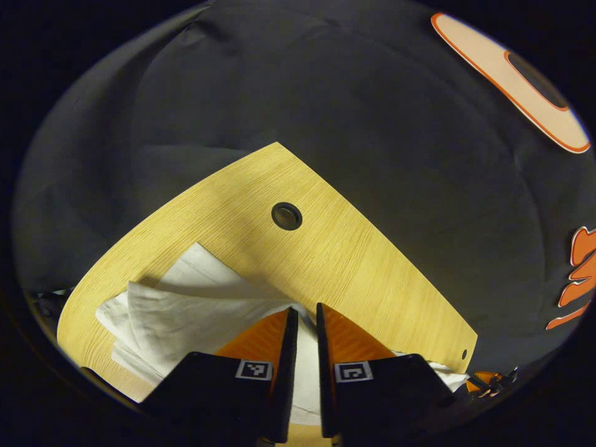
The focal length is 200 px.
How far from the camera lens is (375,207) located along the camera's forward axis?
0.397 metres

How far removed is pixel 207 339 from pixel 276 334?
16.9cm

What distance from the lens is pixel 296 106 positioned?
0.976 ft

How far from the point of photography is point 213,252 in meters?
0.267

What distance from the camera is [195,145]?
0.363 metres

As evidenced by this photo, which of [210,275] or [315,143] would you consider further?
[315,143]

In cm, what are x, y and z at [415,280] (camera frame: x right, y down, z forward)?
(31.0, 17.3, 44.2)

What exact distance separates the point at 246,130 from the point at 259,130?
0.029 meters

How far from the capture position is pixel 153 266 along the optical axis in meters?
0.213

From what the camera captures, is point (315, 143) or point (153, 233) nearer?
point (153, 233)

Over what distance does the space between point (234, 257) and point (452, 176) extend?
1.238 ft

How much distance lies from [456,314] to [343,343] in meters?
0.733

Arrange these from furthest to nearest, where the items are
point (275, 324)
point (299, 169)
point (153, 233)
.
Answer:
1. point (299, 169)
2. point (153, 233)
3. point (275, 324)

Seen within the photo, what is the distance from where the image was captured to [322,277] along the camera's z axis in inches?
13.08

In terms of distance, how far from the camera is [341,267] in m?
0.361

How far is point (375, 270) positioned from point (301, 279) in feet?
0.594

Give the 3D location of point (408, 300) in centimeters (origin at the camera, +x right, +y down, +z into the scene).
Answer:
(27.0, 21.5, 40.1)

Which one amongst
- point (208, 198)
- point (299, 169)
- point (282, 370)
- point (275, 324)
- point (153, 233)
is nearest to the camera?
point (282, 370)

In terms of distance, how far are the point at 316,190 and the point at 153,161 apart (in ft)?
1.289

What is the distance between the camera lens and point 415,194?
317 mm

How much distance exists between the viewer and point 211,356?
6.5 cm

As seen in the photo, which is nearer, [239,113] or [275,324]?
[275,324]

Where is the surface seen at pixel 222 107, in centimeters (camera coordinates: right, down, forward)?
(-14.9, -25.3, 30.2)
